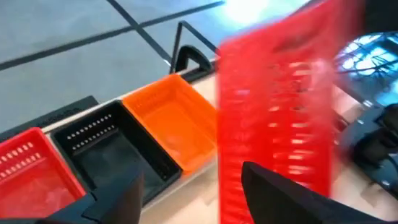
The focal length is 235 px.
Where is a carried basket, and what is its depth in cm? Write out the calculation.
Pixel: (277, 123)
Edge pixels: (218, 118), (336, 136)
Apparent size = √((336 − 218)² + (136 − 118)²) = 119 px
Real size ≈ 5.7 cm
Distance from the camera = focal length × real size / apparent size = 235 × 5.7 / 119 = 11.3 cm
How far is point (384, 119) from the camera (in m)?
0.444
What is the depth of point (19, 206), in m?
0.320
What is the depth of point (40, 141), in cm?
32.9
